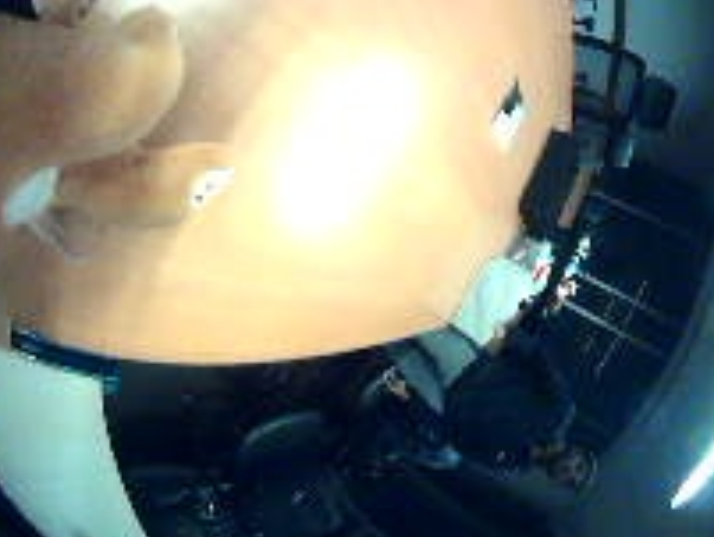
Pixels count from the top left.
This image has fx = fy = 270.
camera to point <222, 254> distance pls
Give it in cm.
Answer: 28.9 cm
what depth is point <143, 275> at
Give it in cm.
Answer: 24.2 cm
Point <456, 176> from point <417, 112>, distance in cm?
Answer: 22.1 cm
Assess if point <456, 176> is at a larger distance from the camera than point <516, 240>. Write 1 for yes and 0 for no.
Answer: 0
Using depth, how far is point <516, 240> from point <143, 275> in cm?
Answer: 147.4 cm
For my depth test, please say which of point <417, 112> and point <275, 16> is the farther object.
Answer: point <417, 112>
